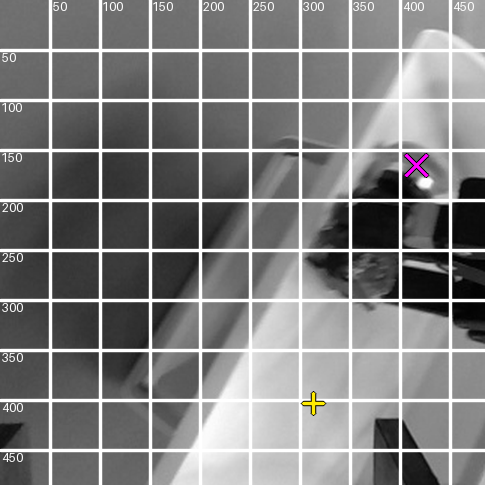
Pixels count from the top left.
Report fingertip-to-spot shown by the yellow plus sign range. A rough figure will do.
approximately 7 inches

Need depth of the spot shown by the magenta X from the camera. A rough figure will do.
approximately 11 inches

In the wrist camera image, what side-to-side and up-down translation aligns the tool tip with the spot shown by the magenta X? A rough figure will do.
right: 4 inches, up: 3 inches

